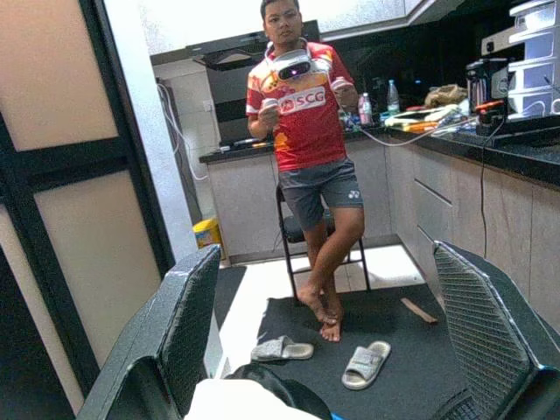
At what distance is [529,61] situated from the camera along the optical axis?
116.5 cm

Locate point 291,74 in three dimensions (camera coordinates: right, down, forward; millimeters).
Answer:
(33, -502, 1341)

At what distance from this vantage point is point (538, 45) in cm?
113.3

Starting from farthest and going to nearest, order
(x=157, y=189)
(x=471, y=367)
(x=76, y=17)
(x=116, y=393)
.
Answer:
(x=157, y=189), (x=76, y=17), (x=471, y=367), (x=116, y=393)

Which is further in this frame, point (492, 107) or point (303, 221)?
point (303, 221)

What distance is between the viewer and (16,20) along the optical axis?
66.7 centimetres

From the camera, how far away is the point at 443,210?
1308 millimetres

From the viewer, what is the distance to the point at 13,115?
642 mm

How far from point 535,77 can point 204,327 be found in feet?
4.746

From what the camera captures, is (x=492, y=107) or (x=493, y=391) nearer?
(x=493, y=391)

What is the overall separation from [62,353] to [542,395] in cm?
84.4

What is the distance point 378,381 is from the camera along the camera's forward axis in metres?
1.166

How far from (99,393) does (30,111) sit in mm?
787

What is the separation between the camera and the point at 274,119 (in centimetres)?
135.4

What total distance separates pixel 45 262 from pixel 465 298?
76.8 centimetres

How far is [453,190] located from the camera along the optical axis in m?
1.205

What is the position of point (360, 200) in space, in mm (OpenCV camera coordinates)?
(304, -29, 1394)

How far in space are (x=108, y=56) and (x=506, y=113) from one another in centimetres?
111.8

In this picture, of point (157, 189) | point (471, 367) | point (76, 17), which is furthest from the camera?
point (157, 189)

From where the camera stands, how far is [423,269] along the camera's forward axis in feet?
5.342

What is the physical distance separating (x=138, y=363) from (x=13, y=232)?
2.354ft

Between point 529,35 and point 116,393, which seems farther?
point 529,35

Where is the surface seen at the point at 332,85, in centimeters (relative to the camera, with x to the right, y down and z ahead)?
(18.8, -47.2, 136.9)
